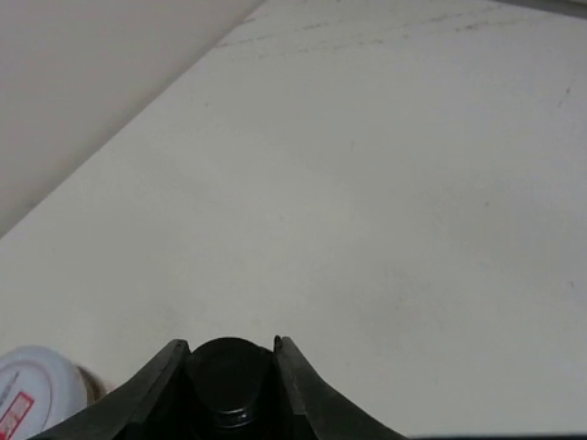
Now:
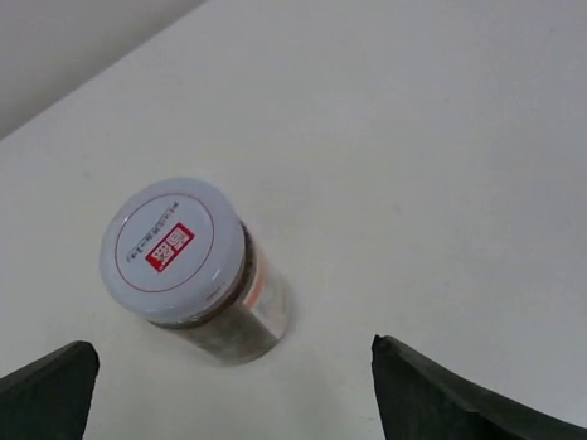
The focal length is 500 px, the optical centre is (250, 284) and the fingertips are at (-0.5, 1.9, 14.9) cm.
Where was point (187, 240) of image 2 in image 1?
[27, 406]
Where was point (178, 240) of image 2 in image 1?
[20, 408]
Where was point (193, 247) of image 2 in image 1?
[33, 413]
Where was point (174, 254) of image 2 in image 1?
[17, 423]
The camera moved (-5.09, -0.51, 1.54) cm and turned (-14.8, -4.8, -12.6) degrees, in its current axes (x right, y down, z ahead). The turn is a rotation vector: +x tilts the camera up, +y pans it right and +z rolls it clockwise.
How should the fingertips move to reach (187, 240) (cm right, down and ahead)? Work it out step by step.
Same point in image 1: (27, 406)
Lens distortion: small
Without the rotation = (27, 406) rotated by (14.8, 4.8, 12.6) degrees = (72, 229)
Parallax in x = 72 - 187 = -115 px
Pixels from centre = 72 - 250 = -178 px
Depth = (focal length * move right - pixels from centre * move ahead) / parallax = (500 * (-5.09) - (-178) * 1.54) / (-115) = (-2545 - (-274.12)) / (-115) = -2270.88 / (-115) = 19.7 cm
Right of the camera = (x - centre x) * depth / focal length = (187 - 250) * 19.7 / 500 = -2.5 cm
Down from the camera = (y - centre y) * depth / focal length = (240 - 284) * 19.7 / 500 = -1.7 cm
Offset = (right, down, depth) - fingertips = (-2.5, -1.7, 19.7) - (-0.5, 1.9, 14.9) = (-2.0, -3.6, 4.8) cm
Between the fingers? no
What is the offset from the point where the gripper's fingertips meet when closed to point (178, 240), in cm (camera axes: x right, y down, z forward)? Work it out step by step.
Same point in image 1: (20, 408)
Lens distortion: small
Without the rotation = (20, 408) rotated by (14.8, 4.8, 12.6) degrees = (66, 230)
Parallax in x = 66 - 178 = -112 px
Pixels from centre = 66 - 250 = -184 px
Depth = (focal length * move right - pixels from centre * move ahead) / parallax = (500 * (-5.09) - (-184) * 1.54) / (-112) = (-2545 - (-283.36)) / (-112) = -2261.64 / (-112) = 20.2 cm
Right of the camera = (x - centre x) * depth / focal length = (178 - 250) * 20.2 / 500 = -2.9 cm
Down from the camera = (y - centre y) * depth / focal length = (240 - 284) * 20.2 / 500 = -1.8 cm
Offset = (right, down, depth) - fingertips = (-2.9, -1.8, 20.2) - (-0.5, 1.9, 14.9) = (-2.4, -3.7, 5.3) cm
Between the fingers? no
